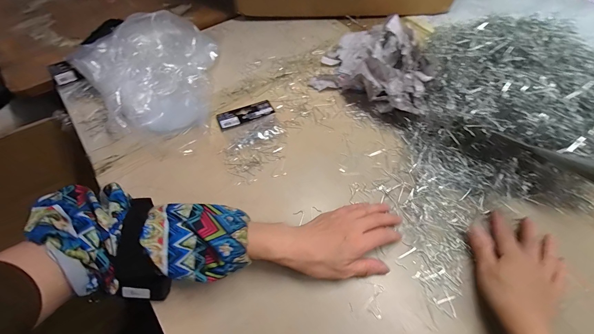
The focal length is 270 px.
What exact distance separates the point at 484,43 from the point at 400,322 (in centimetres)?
38.6

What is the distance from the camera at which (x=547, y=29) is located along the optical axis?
0.338 meters

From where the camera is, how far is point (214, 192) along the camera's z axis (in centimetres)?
40.1

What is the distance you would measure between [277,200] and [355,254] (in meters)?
0.137

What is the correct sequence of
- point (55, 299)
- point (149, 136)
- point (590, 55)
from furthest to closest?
point (149, 136), point (590, 55), point (55, 299)

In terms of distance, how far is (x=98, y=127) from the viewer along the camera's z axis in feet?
1.521

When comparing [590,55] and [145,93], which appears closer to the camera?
[590,55]

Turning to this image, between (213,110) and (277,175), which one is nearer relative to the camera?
(277,175)

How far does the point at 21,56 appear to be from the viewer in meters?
0.539

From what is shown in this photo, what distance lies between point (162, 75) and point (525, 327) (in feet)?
1.952

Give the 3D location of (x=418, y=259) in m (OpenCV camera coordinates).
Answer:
(0.157, 0.120, 0.348)

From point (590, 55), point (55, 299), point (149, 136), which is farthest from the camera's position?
point (149, 136)

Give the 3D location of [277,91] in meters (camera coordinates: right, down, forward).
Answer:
(-0.038, -0.145, 0.519)

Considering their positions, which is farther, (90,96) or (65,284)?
(90,96)

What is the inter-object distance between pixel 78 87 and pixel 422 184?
62.9 cm

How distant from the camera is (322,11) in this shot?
650 millimetres

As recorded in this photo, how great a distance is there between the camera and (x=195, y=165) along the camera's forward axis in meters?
0.427

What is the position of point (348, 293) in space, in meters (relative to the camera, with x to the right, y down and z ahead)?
(0.063, 0.153, 0.326)

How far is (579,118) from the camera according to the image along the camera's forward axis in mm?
318

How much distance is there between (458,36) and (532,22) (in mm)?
83

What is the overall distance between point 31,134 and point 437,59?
708mm

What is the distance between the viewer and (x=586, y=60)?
12.62 inches

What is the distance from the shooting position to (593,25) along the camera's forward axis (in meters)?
0.599
